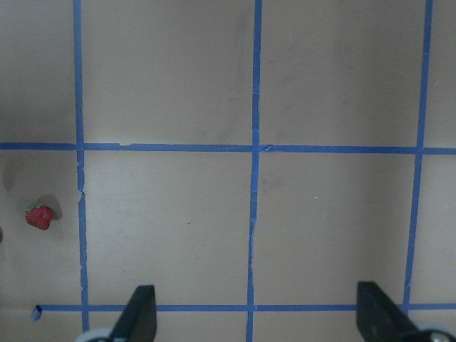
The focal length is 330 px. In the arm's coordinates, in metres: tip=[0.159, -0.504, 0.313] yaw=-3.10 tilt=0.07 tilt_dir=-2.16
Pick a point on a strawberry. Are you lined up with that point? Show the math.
Strawberry: at (38, 216)
Where the gripper would land: (231, 201)
Gap right in the picture ≈ -0.257 m
Gap up in the picture ≈ -0.008 m
Picture right, in the arm's axes = (cos(yaw), sin(yaw)) = (cos(-3.10), sin(-3.10)) = (-0.999, -0.042)
Picture up, in the arm's axes = (-sin(yaw), cos(yaw)) = (0.042, -0.999)
Move = gap right · picture right + gap up · picture up = -0.257 · (-0.999, -0.042) + (-0.008) · (0.042, -0.999) = (0.256, 0.019) m
Target = tip + move = (0.159, -0.504) + (0.256, 0.019) = (0.415, -0.485) m
Length of the move = √(0.256² + 0.019²) = 0.257 m
Lined up (within 0.02 m)? 0.257 ≥ 0.02, so no
